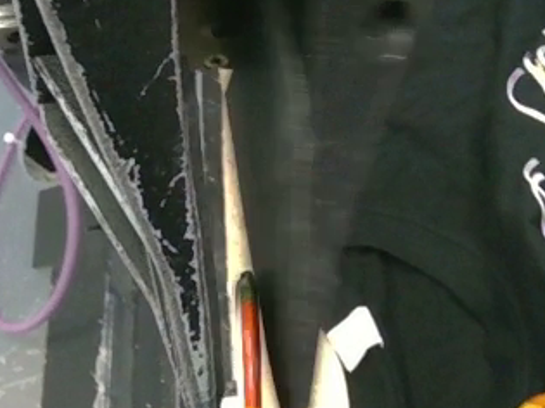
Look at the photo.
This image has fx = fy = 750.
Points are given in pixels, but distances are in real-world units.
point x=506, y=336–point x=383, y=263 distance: 8.2 centimeters
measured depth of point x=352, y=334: 41.5 centimeters
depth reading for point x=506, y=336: 38.3 centimeters
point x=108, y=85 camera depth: 10.5 centimeters
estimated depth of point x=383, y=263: 43.2 centimeters
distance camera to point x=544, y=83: 41.0 centimeters
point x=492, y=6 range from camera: 48.3 centimeters
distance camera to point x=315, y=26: 10.8 centimeters
